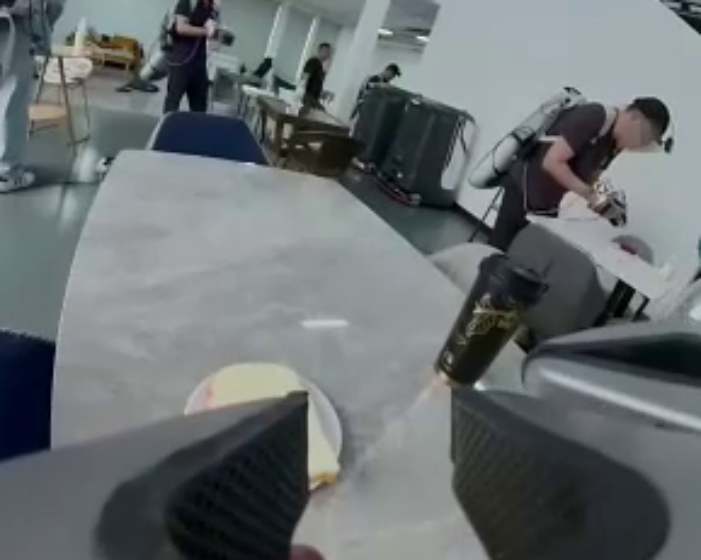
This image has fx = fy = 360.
Query: Estimate the distance from the camera to the bread located at (234, 384). Use meters. Digits only.
Result: 0.40
Query: What depth would a depth sensor at the camera report for point (610, 88), in meters? Digits only.
Result: 2.45
Query: Point (379, 200): more than 2 meters from the lens or not?
Result: Yep
Query: is point (673, 195) further away than 1 meter from cam
Result: Yep
